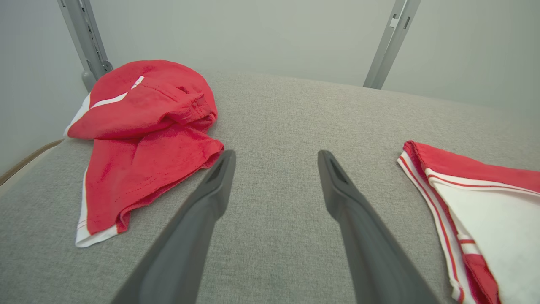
From the camera's point of view, which is nearer: point (x=326, y=31) or point (x=402, y=165)?
point (x=402, y=165)
Depth to point (x=485, y=254), please. (Unit: cm)
16.6
Find the distance between point (x=235, y=87) and the camera. (Unit: cm)
37.8
